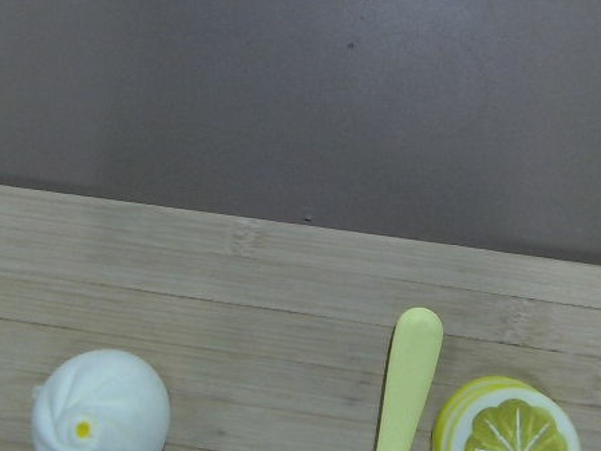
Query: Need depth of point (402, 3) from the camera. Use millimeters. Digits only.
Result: 328
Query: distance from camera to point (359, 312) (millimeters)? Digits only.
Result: 297
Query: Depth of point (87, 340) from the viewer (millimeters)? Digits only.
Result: 297
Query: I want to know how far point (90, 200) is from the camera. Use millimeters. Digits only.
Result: 304
